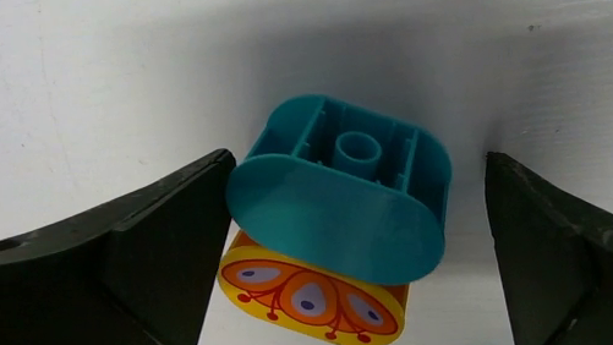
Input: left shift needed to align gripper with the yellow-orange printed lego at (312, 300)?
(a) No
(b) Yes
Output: (b) Yes
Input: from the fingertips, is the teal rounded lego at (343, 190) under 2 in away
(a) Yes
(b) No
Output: (a) Yes
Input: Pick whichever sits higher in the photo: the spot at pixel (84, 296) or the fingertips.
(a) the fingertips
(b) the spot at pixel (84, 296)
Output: (a) the fingertips
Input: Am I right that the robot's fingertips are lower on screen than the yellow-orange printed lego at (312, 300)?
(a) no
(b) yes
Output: (a) no
